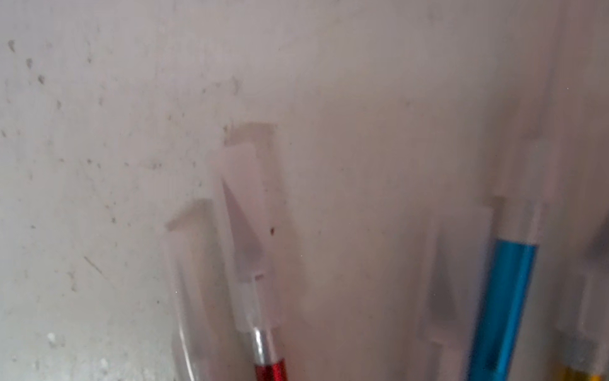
distance from camera to the surface at (x=525, y=315)? Answer in centimetres. Answer: 11.1 cm
i need the depth for the surface at (x=288, y=40)
Answer in centimetres. Answer: 10.8 cm
Please tell me the depth of the surface at (x=59, y=199) as seen from the camera. Answer in centimetres. Answer: 10.4 cm
Estimate the distance that separates the surface at (x=32, y=160) and the surface at (x=288, y=40). Answer in centimetres. Answer: 7.2 cm
Along the viewing direction, how far away is the surface at (x=526, y=222)? Answer in centimetres. Answer: 10.8 cm
